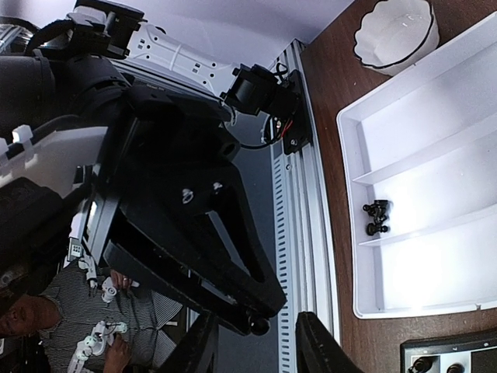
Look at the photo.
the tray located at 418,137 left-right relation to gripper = right
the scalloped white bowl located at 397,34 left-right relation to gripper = right
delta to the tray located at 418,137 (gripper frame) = right: 196 mm, up: 30 mm, forward: 208 mm
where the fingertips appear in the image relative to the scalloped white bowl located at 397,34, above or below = below
